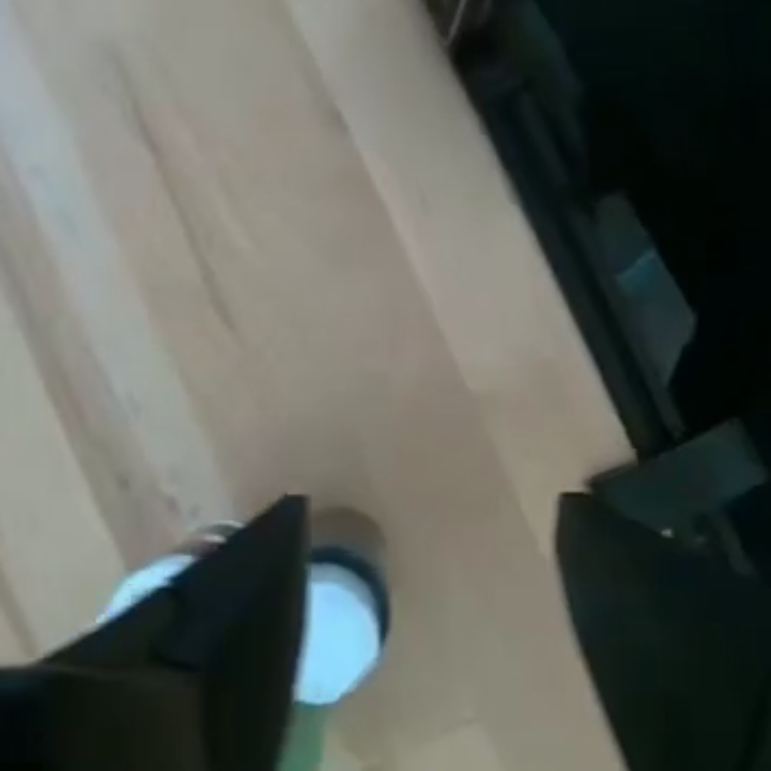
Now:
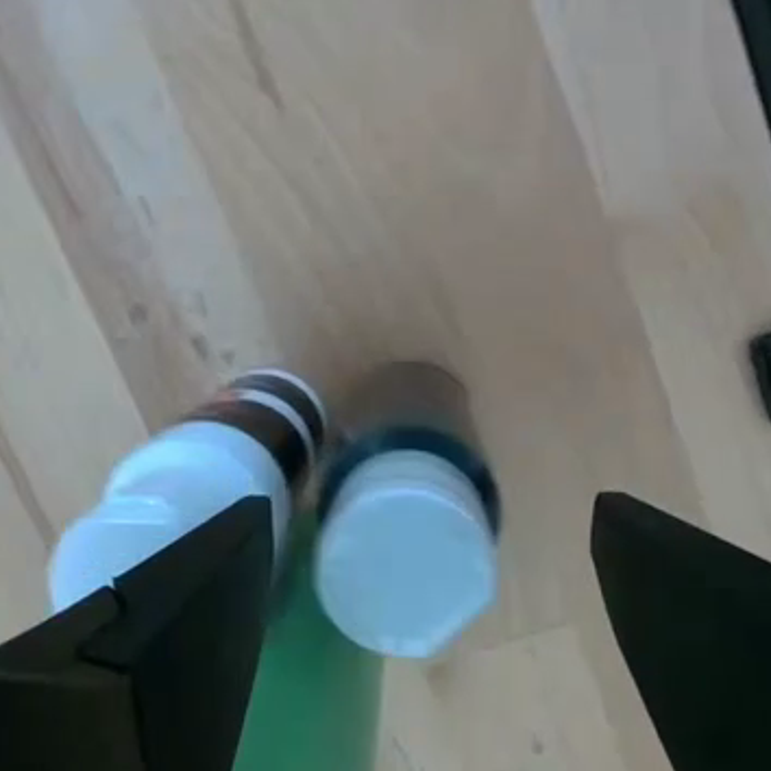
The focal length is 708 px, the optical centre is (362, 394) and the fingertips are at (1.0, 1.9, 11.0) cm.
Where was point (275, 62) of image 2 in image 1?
[228, 295]
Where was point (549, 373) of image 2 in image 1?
[440, 510]
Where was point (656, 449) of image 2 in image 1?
[529, 566]
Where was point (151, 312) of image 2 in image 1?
[133, 482]
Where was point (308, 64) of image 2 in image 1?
[251, 296]
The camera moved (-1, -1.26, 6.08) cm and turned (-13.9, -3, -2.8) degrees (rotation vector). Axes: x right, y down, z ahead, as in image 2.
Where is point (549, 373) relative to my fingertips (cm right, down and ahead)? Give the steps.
Match in image 1: (440, 510)
Lens distortion: small
Without the rotation = (440, 510) rotated by (13.9, 3, 2.8) degrees = (475, 342)
Shift in x = 475 - 549 = -74 px
Pixels from centre = 475 - 362 = 113 px
Depth = (focal length × move right - pixels from centre × move ahead) / shift = (708 × (-1) - 113 × 6.08) / (-74) = (-708 - 687.04) / (-74) = -1395.04 / (-74) = 18.9 cm
Right of the camera = (x - centre x) × depth / focal length = (549 - 362) × 18.9 / 708 = 5.0 cm
Down from the camera = (y - centre y) × depth / focal length = (373 - 394) × 18.9 / 708 = -0.6 cm
Offset = (right, down, depth) - fingertips = (5.0, -0.6, 18.9) - (1.0, 1.9, 11.0) = (4.0, -2.5, 7.9) cm
Would closing now pinch that exact spot? no
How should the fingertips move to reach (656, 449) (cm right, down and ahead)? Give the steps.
Match in image 1: (529, 566)
Lens distortion: small
Without the rotation = (529, 566) rotated by (13.9, 3, 2.8) degrees = (559, 401)
Shift in x = 559 - 656 = -97 px
Pixels from centre = 559 - 362 = 197 px
Depth = (focal length × move right - pixels from centre × move ahead) / shift = (708 × (-1) - 197 × 6.08) / (-97) = (-708 - 1197.76) / (-97) = -1905.76 / (-97) = 19.6 cm
Right of the camera = (x - centre x) × depth / focal length = (656 - 362) × 19.6 / 708 = 8.1 cm
Down from the camera = (y - centre y) × depth / focal length = (449 - 394) × 19.6 / 708 = 1.5 cm
Offset = (right, down, depth) - fingertips = (8.1, 1.5, 19.6) - (1.0, 1.9, 11.0) = (7.1, -0.4, 8.6) cm
Would closing now pinch that exact spot? no
